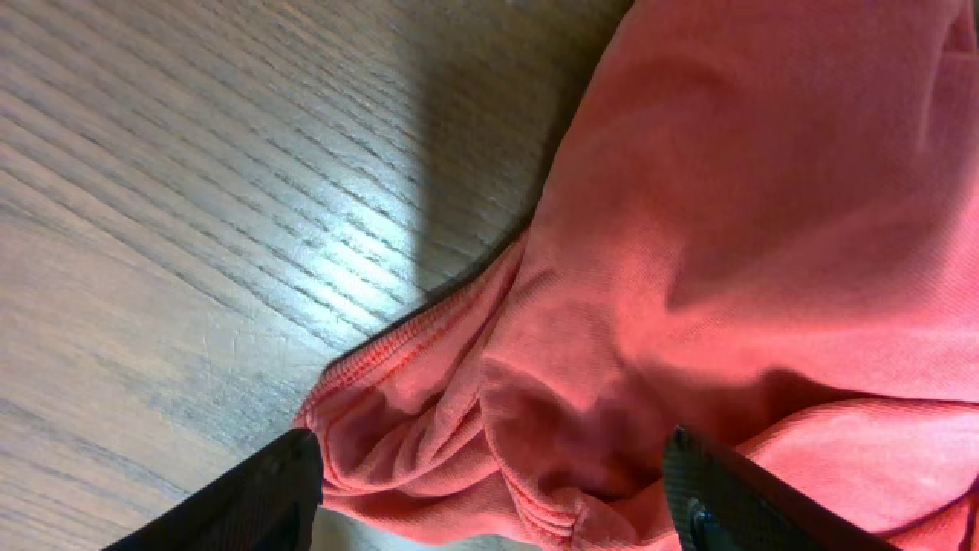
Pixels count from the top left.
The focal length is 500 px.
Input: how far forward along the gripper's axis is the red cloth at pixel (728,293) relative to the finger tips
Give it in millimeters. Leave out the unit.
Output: 32
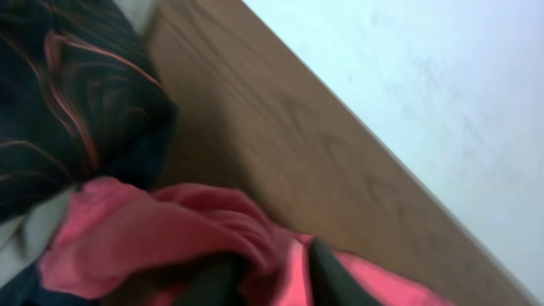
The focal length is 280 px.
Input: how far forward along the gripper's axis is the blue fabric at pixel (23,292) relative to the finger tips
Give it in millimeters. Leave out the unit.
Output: 44
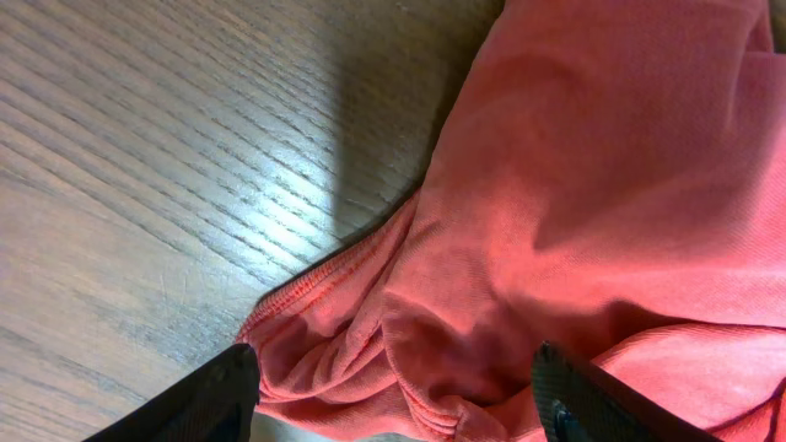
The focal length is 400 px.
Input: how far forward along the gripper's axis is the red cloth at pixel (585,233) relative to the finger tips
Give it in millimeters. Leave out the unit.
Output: 28
